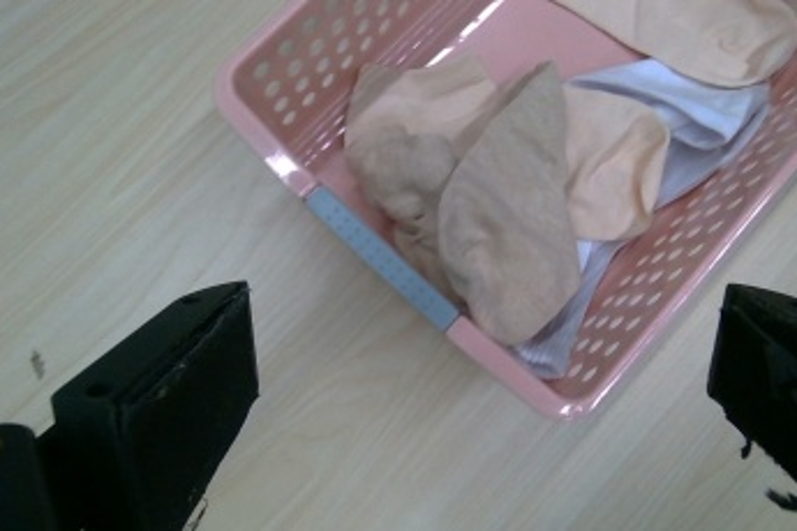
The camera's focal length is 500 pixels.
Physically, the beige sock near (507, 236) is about 11.5cm in length.
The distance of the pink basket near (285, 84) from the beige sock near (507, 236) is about 13.3cm.
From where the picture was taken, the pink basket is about 24.6cm away.
